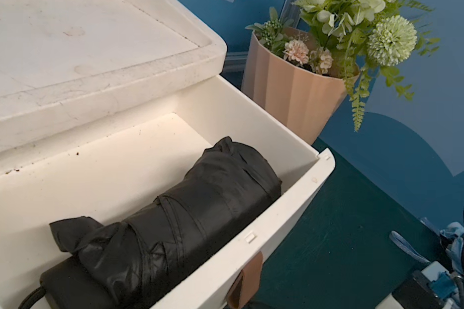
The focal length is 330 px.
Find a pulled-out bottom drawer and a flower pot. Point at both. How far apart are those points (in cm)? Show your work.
Pulled-out bottom drawer: pixel (98, 171), depth ≈ 26.8 cm
Flower pot: pixel (301, 97), depth ≈ 52.5 cm
Gap in the image plane ≈ 24.1 cm
Depth gap = 52.5 - 26.8 = 25.7 cm
Straight-line distance = sqrt(gap in the image plane^2 + depth gap^2) = sqrt(24.1^2 + 25.7^2) = 35.2 cm
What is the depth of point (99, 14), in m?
0.30
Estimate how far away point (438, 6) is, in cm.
56.5
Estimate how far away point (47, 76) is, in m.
0.22
